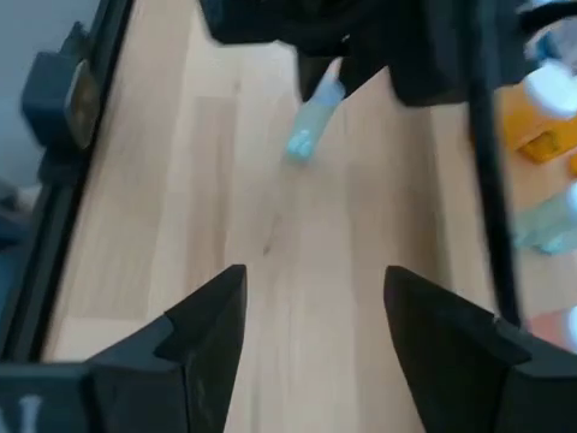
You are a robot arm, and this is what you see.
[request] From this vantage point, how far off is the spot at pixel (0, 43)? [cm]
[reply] It's 123.0 centimeters away.
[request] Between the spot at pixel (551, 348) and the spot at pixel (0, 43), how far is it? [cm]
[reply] 162.5 centimeters
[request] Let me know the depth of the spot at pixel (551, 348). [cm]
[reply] 6.3 centimeters, roughly.
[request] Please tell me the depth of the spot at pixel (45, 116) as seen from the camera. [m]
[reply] Approximately 0.219 meters.
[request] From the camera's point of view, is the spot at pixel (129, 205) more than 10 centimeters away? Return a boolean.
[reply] True
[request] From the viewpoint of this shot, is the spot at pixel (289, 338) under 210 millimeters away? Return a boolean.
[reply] False
